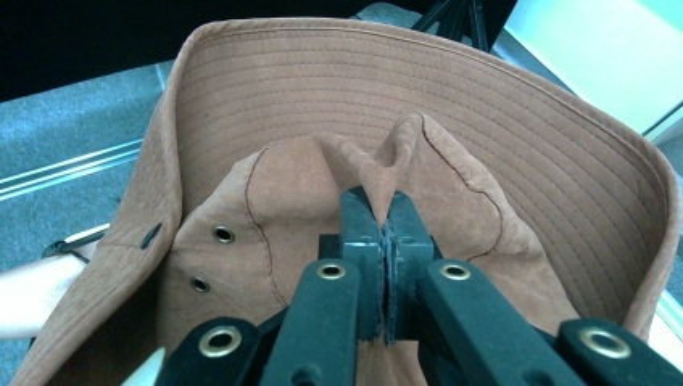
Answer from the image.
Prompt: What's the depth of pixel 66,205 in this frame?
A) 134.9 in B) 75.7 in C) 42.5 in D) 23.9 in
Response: C)

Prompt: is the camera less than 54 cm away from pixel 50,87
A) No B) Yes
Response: A)

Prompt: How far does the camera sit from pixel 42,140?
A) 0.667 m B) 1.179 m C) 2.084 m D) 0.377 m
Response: B)

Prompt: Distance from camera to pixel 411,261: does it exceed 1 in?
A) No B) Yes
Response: B)

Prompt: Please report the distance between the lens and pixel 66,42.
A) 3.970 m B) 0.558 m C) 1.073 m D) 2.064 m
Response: C)

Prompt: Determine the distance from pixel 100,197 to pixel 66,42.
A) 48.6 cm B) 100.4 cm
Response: A)

